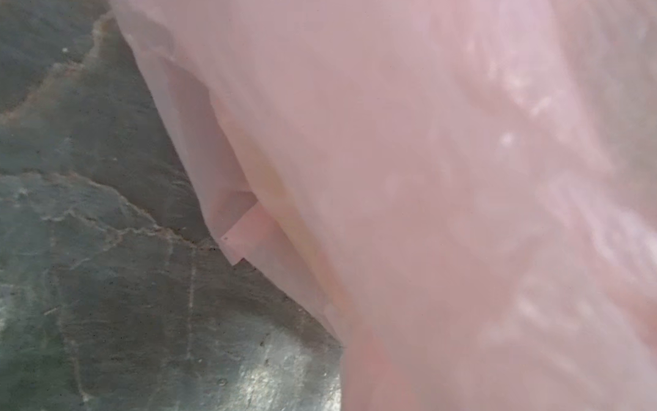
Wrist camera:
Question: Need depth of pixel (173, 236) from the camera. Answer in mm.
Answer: 116 mm

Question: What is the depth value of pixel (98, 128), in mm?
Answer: 108 mm

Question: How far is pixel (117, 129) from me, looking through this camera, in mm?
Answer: 109 mm

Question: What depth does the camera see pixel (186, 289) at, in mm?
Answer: 118 mm

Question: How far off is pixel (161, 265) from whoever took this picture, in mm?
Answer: 115 mm

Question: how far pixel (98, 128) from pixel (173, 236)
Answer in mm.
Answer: 31 mm

